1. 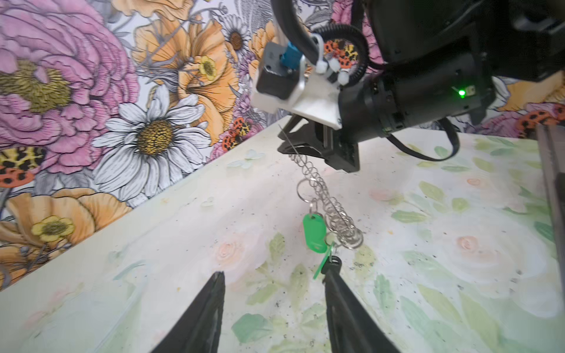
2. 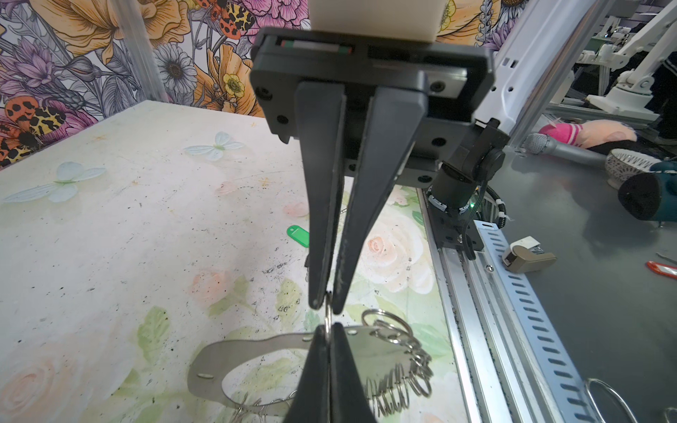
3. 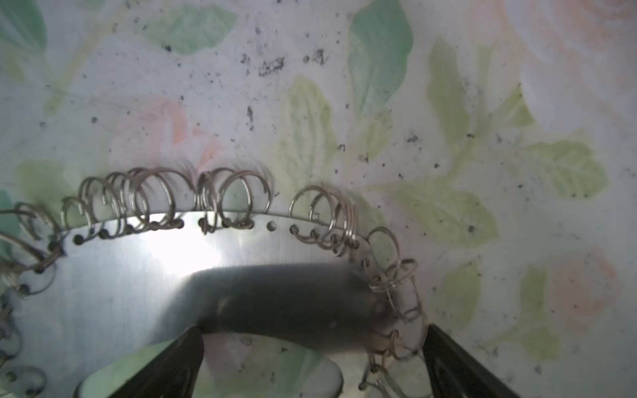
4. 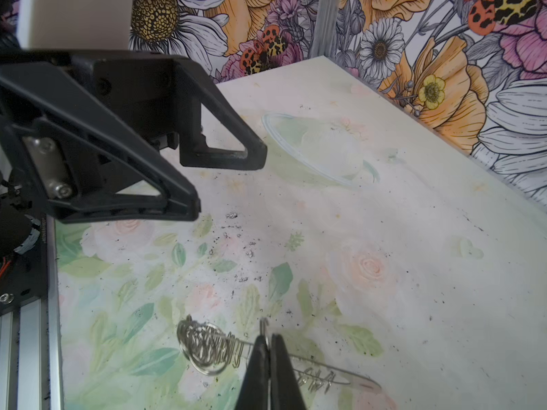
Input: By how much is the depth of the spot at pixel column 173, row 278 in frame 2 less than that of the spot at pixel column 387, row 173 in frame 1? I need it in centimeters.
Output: 16 centimeters
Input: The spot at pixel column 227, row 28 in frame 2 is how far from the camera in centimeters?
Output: 60 centimeters
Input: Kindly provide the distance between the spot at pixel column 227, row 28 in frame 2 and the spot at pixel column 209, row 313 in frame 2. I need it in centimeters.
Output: 64 centimeters
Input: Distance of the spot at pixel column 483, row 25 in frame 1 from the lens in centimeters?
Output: 14 centimeters
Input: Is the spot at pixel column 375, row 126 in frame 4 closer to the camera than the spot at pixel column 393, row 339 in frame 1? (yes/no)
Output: no
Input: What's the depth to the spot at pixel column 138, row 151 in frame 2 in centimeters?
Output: 48 centimeters
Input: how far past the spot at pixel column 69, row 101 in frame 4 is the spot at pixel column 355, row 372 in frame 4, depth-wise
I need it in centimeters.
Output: 16 centimeters
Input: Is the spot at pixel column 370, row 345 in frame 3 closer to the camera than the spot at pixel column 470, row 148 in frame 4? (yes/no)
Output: yes
